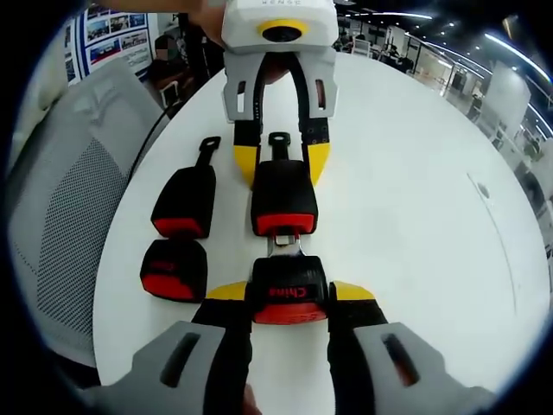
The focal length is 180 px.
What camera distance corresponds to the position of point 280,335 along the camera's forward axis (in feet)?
0.360

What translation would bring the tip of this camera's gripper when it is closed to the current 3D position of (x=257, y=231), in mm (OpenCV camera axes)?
(-23, -43, 18)

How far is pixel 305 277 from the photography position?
113mm

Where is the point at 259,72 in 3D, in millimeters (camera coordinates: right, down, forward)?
(-17, -106, 114)

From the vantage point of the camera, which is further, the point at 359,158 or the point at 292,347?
the point at 359,158

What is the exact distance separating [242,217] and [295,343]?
119 mm

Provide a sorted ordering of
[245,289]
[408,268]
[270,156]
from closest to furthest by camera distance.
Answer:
[245,289] < [408,268] < [270,156]

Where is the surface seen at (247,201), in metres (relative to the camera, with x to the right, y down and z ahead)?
(-0.034, -0.006, 0.181)

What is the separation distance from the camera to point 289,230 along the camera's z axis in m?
0.141

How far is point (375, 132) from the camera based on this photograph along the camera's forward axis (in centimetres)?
27.1

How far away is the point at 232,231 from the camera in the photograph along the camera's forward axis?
0.528 feet

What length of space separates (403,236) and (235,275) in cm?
16.7

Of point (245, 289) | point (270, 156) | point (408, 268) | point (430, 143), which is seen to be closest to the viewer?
point (245, 289)

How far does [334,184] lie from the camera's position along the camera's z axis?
0.199m

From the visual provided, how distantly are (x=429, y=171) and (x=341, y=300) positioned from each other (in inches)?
11.00

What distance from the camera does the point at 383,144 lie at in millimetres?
253

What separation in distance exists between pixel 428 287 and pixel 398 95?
544mm

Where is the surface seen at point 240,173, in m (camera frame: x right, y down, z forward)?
(-0.047, -0.040, 0.205)

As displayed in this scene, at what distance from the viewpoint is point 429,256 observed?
0.144 metres

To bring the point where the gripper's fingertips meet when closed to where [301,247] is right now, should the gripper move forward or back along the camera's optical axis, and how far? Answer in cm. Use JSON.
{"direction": "forward", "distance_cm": 2.7}

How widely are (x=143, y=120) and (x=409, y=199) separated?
17.30 inches

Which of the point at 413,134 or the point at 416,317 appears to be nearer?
the point at 416,317

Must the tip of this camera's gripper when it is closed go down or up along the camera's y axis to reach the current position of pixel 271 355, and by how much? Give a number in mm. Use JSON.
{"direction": "down", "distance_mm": 44}

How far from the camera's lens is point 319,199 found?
0.185 meters

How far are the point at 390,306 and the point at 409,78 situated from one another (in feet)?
3.747

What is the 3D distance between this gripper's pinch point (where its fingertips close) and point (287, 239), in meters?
0.040

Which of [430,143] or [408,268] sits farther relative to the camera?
[430,143]
